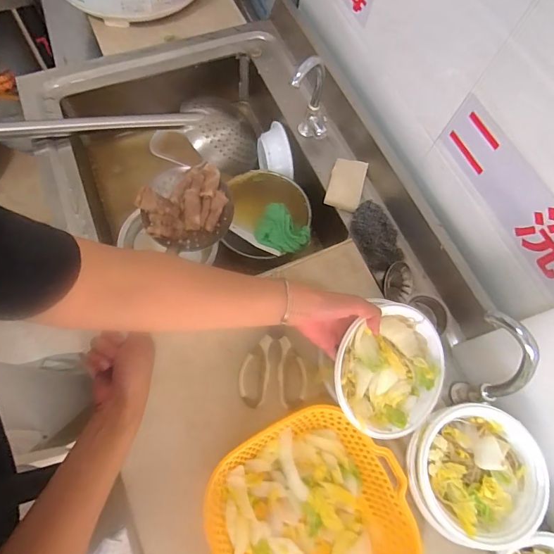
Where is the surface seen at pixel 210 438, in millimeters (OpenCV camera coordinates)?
(-92, 216, 559)

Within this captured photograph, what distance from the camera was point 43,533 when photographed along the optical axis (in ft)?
1.10

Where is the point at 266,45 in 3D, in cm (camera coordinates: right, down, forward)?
(-2.4, -52.1, 84.2)

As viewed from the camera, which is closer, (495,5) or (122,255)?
(122,255)

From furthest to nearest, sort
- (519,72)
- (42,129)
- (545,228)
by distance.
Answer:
1. (42,129)
2. (545,228)
3. (519,72)

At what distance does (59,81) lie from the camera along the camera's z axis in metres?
0.76

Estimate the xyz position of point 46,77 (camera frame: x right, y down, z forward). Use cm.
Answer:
(-46.5, -40.6, 75.6)

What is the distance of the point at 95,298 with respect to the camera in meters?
0.35

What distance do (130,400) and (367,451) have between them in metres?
0.31

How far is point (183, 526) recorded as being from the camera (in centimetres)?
52.2

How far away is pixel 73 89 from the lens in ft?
2.48

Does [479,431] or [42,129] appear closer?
[479,431]

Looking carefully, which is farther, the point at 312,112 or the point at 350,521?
the point at 312,112

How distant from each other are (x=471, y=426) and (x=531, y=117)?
39.8 centimetres

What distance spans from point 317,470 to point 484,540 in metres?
0.20

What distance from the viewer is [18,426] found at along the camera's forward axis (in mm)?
554

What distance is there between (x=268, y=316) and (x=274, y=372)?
0.17 metres

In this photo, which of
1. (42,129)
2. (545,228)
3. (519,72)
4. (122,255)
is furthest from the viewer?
(42,129)

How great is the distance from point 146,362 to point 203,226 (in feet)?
0.86

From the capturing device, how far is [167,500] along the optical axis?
527 millimetres

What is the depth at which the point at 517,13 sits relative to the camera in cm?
42.8

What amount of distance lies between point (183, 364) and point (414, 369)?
0.32 meters

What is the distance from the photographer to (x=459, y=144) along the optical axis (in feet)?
1.92
